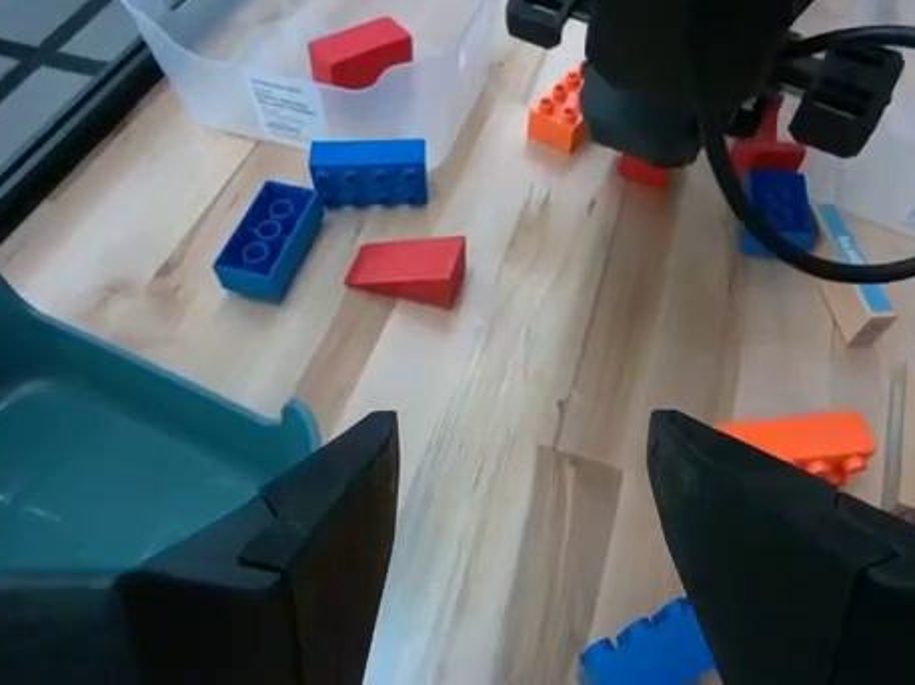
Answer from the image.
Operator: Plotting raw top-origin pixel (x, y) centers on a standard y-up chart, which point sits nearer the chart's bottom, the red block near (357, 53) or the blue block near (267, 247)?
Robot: the red block
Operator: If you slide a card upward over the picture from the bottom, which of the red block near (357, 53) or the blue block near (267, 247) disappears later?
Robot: the red block
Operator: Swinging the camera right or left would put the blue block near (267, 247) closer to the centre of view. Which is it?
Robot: left
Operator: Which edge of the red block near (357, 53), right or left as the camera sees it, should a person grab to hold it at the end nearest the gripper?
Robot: right
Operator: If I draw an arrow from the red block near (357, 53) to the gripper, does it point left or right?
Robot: right
